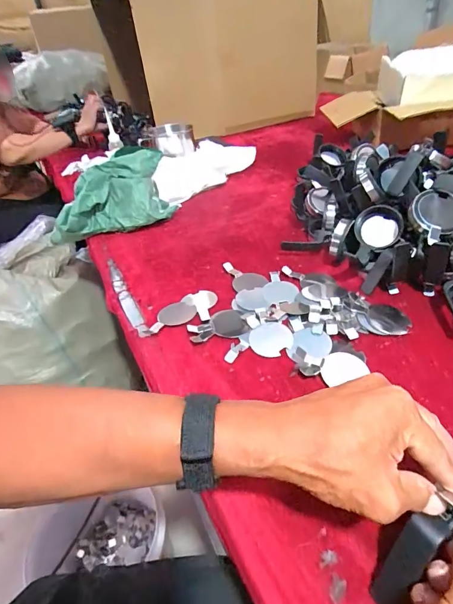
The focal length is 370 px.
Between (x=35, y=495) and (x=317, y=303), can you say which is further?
(x=317, y=303)

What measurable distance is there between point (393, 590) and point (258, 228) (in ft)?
2.077

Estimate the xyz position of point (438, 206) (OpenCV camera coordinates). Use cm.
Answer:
(30.7, -13.8, 51.7)

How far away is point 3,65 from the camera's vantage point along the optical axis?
1251 mm

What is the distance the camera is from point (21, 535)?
112.7cm

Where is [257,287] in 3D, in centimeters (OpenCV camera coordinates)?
(5.0, -2.5, 59.3)

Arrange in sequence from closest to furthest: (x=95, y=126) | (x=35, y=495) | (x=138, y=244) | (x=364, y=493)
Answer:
1. (x=364, y=493)
2. (x=35, y=495)
3. (x=138, y=244)
4. (x=95, y=126)

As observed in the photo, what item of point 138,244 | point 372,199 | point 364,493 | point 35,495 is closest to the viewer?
point 364,493

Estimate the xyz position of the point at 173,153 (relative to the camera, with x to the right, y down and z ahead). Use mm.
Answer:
(-169, -475, 1168)

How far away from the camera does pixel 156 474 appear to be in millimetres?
282

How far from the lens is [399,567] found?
11.51 inches

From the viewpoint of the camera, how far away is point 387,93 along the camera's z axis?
3.465ft

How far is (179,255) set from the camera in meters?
0.711

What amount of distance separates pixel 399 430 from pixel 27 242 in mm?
1116

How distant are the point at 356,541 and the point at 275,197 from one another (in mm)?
748

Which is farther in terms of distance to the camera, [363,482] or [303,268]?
[303,268]

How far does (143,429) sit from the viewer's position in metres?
0.280

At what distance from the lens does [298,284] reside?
1.921ft

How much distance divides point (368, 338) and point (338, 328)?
4.2cm

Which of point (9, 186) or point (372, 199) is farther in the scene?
point (9, 186)

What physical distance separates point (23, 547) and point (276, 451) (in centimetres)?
118.5

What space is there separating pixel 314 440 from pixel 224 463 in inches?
2.50

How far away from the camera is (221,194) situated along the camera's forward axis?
3.049ft
